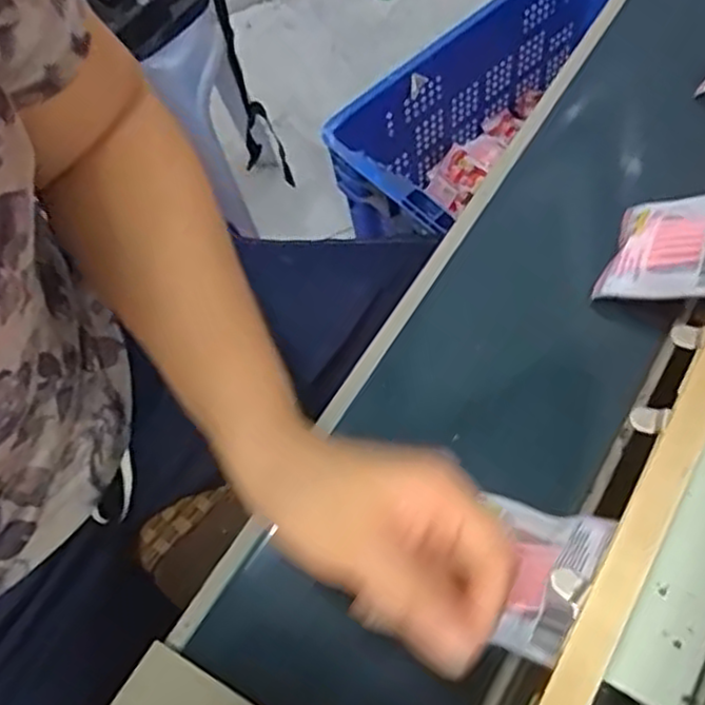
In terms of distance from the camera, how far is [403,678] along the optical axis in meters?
0.421

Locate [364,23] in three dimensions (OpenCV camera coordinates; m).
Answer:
(0.029, -0.650, 1.524)

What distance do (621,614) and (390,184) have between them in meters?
0.705

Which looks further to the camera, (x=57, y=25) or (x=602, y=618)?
(x=57, y=25)

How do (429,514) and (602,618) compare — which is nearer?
(602,618)

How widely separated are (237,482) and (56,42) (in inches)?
7.29

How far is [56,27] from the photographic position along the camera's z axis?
311 millimetres

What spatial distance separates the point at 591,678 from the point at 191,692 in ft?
0.632

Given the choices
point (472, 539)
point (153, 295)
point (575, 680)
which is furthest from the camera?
point (153, 295)

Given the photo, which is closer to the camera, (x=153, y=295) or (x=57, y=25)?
(x=57, y=25)

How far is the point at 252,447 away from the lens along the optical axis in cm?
31.3

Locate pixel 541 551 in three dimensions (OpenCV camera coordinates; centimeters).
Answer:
(8.6, 9.1, 33.5)

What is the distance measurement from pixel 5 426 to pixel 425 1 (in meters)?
1.435

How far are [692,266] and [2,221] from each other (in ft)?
1.040

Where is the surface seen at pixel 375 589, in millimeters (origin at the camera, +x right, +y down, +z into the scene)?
(10, 90, 287)

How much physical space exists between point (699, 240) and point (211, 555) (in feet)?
1.247

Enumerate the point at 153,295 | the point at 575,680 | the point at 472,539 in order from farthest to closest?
the point at 153,295 > the point at 472,539 > the point at 575,680

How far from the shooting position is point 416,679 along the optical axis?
41.9 cm

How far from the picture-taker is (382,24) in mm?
1517

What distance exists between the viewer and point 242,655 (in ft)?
1.392

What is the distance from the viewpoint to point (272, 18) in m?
1.494

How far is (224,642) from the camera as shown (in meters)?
0.426

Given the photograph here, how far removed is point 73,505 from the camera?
0.409 m
